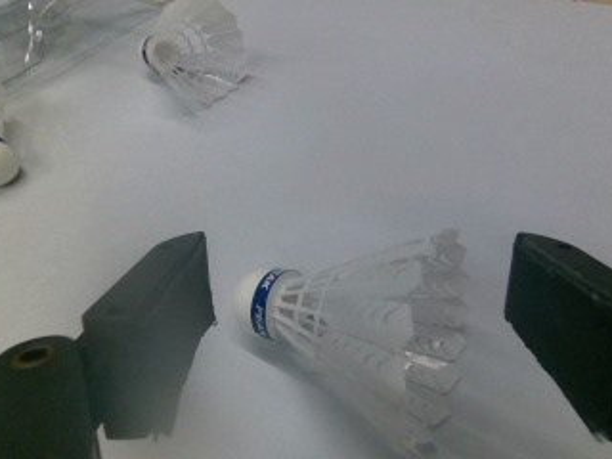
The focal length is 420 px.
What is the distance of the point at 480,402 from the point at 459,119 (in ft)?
0.503

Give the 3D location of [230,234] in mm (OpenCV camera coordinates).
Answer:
(-35, 2, 197)

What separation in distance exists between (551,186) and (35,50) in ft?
1.341

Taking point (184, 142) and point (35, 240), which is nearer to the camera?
point (35, 240)

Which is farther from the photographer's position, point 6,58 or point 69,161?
point 6,58

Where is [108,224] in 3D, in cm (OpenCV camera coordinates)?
(-9.9, -0.2, 21.2)

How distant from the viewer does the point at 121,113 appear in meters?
0.279

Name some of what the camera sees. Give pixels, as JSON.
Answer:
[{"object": "shuttlecock", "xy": [356, 306]}]

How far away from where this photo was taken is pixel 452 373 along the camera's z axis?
0.140 m

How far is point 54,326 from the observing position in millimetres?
177

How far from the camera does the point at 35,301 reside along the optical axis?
0.614ft

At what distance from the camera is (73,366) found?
6.1 centimetres

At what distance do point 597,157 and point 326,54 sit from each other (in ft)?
0.602

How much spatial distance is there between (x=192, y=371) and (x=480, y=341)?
4.17 inches

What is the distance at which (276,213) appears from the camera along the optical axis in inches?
7.94

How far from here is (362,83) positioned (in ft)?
0.864

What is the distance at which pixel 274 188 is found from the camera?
213 mm

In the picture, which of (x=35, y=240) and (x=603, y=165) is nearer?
(x=603, y=165)
